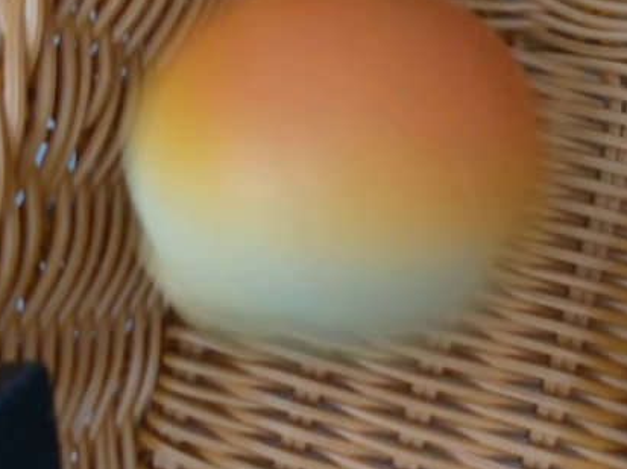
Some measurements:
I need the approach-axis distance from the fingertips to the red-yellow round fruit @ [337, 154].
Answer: ~0.039 metres
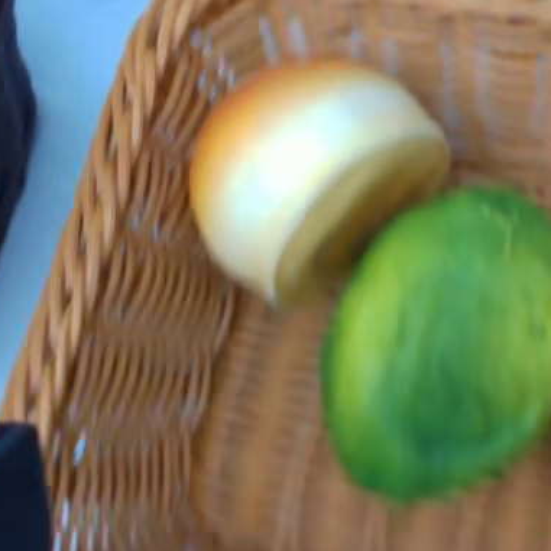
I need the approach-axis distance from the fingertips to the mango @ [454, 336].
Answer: ~0.084 metres
